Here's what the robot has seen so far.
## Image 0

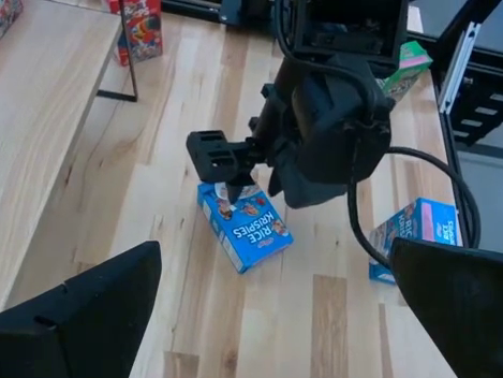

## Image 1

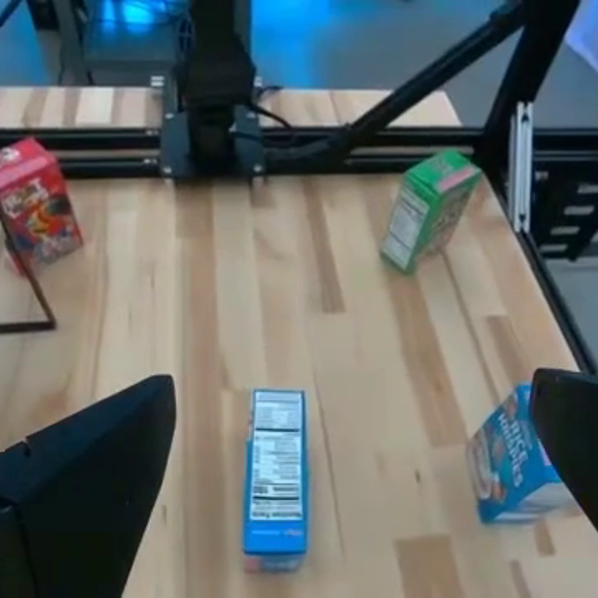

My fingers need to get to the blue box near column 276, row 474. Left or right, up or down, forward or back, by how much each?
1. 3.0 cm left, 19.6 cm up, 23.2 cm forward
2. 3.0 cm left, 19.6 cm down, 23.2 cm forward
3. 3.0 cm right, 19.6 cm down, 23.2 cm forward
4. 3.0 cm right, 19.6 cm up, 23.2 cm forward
2. 3.0 cm left, 19.6 cm down, 23.2 cm forward

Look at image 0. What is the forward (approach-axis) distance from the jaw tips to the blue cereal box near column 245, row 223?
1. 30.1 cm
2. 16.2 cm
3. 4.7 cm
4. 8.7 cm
1. 30.1 cm

